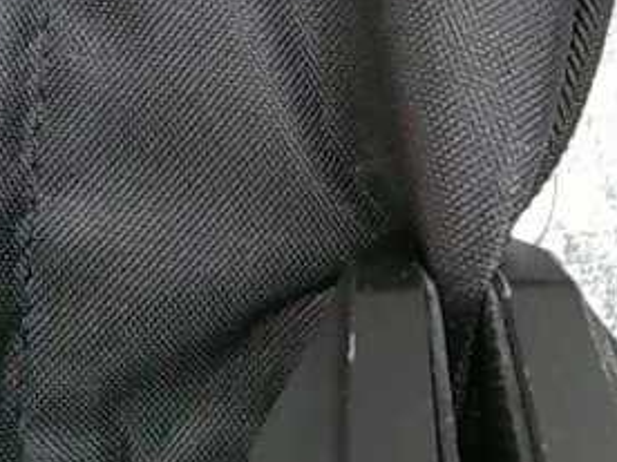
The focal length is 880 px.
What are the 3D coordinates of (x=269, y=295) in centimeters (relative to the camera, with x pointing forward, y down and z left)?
(10.1, 0.7, 0.4)

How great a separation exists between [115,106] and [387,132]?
0.107ft

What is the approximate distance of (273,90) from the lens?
10.2cm

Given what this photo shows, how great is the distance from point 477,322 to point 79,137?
52 mm

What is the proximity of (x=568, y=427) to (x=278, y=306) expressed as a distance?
0.143ft

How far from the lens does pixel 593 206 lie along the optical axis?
0.106 m

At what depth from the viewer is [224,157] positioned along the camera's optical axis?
10.1cm

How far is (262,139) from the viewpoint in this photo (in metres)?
0.101

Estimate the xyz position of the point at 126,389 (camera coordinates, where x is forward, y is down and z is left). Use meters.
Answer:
(0.102, 0.018, 0.020)

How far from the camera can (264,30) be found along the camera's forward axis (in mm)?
103

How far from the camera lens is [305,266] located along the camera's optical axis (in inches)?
3.95

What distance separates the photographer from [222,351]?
102 millimetres

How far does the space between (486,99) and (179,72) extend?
0.124 ft

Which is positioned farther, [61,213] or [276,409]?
[61,213]

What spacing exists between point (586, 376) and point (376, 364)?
0.055ft

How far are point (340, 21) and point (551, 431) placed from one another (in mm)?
56

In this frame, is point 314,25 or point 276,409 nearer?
point 276,409

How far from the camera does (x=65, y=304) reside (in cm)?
10.2

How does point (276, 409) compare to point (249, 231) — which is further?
point (249, 231)

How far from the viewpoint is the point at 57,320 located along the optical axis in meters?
0.102

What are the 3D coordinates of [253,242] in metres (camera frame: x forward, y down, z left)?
(0.101, 0.001, 0.006)
